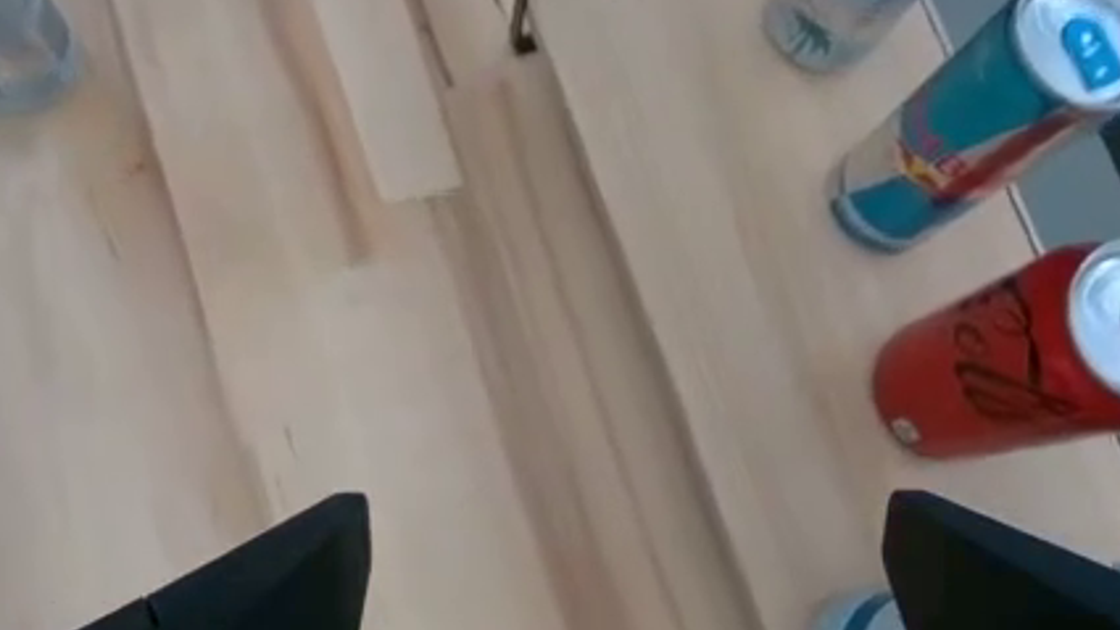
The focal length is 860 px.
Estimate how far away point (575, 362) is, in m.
0.413
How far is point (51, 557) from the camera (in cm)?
36.2
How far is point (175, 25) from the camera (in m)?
0.419
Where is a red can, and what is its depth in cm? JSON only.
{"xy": [1076, 349], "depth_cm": 26.5}
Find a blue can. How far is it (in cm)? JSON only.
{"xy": [1052, 69], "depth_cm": 27.2}
